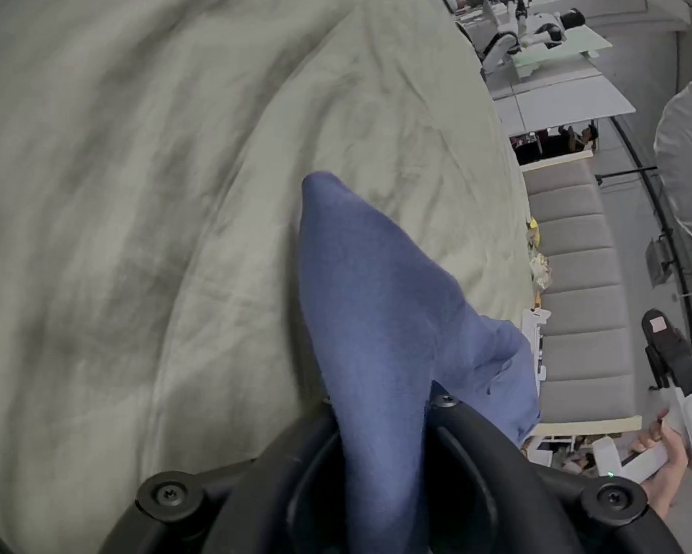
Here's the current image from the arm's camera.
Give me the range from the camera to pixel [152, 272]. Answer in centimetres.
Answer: 8.2
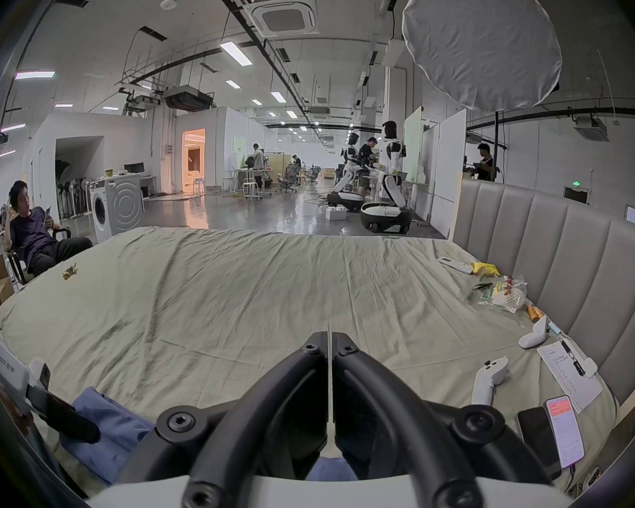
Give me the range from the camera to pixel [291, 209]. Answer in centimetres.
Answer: 421.5
